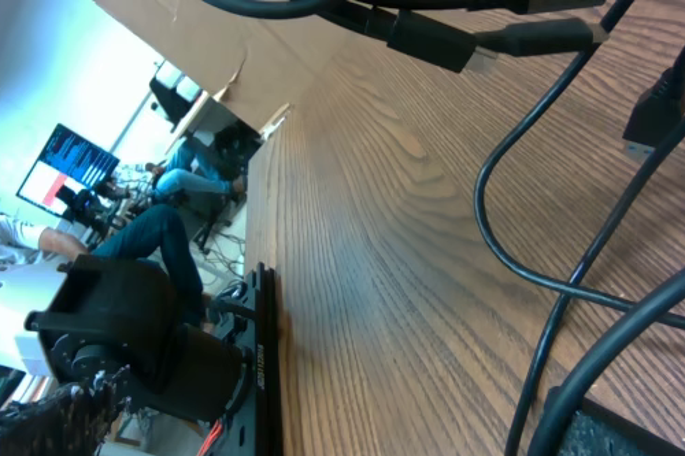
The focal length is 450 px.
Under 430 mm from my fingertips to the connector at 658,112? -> Yes.
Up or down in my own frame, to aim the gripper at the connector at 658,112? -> Up.
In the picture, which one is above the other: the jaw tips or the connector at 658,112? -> The connector at 658,112.
